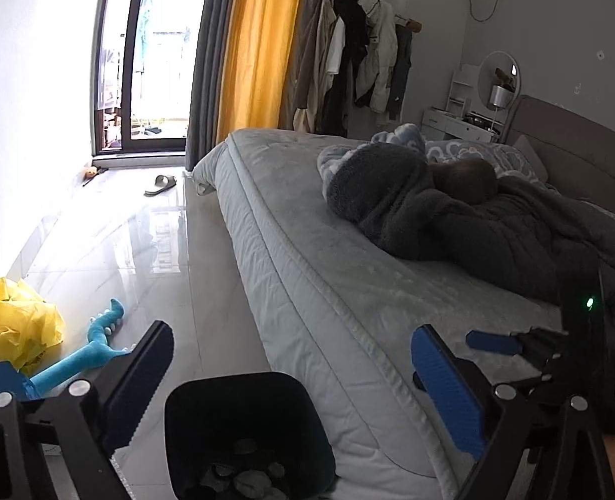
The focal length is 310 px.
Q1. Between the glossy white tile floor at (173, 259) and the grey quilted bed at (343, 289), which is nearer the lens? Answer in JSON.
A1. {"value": "grey quilted bed"}

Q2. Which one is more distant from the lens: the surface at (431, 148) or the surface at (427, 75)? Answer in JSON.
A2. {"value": "surface at (427, 75)"}

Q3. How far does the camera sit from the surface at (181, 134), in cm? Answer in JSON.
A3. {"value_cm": 210.2}

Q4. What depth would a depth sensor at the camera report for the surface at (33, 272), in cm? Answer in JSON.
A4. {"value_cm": 83.7}

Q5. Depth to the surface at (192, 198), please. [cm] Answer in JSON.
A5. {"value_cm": 157.5}

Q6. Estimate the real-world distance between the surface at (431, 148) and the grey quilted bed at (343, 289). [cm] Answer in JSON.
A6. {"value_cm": 98.9}

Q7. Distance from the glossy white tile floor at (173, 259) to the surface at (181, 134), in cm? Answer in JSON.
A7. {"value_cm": 142.8}

